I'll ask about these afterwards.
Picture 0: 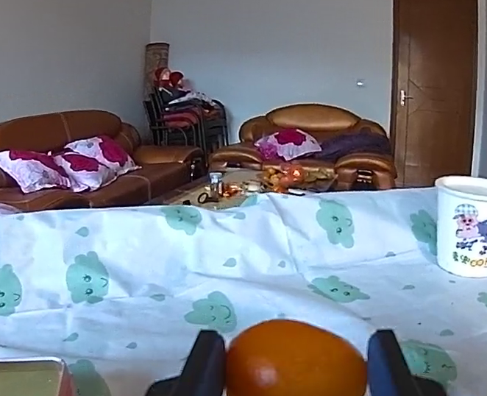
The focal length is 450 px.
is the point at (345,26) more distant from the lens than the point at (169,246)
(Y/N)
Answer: Y
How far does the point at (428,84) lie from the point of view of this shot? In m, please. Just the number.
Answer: 4.12
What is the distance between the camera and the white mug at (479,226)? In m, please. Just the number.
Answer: 0.42
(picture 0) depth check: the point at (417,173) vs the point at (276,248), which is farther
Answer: point at (417,173)
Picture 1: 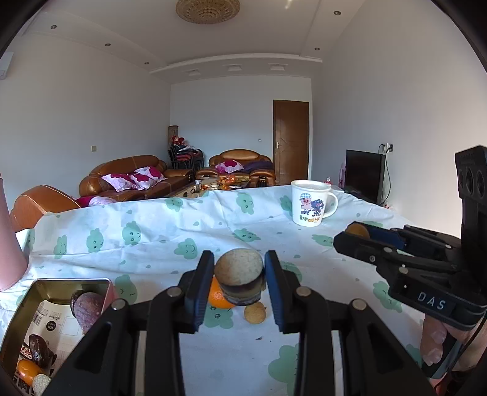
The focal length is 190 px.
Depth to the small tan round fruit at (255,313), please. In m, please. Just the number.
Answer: 0.17
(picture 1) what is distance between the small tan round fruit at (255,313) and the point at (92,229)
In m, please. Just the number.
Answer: 0.38
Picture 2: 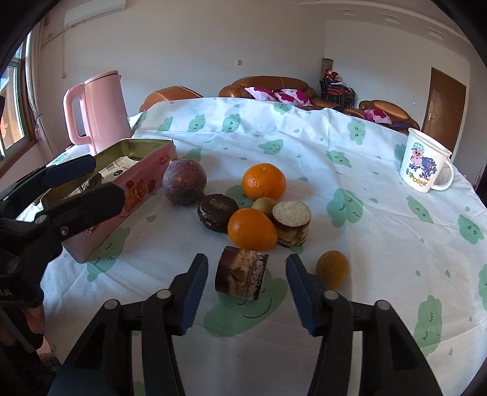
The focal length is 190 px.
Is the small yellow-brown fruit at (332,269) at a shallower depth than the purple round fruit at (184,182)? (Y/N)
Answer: Y
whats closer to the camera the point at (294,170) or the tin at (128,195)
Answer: tin at (128,195)
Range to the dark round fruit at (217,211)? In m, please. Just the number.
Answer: 0.16
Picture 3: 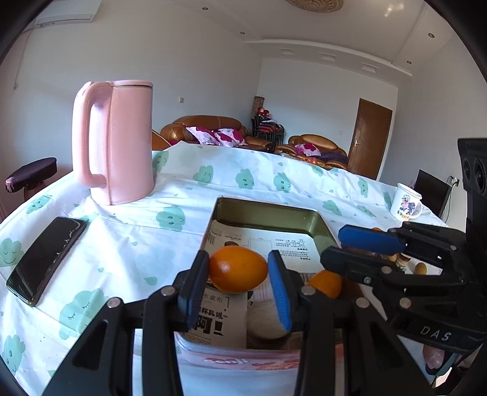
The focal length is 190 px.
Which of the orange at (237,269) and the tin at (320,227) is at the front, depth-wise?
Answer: orange
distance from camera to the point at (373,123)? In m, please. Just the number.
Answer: 3.13
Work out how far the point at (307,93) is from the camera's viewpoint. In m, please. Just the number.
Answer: 3.63
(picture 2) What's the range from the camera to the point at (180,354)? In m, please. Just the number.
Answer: 0.09
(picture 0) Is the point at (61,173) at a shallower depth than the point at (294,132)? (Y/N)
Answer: Y
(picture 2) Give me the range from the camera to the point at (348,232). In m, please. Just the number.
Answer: 0.16
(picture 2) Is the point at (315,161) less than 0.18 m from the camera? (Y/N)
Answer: N
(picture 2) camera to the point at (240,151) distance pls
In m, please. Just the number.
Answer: 0.30
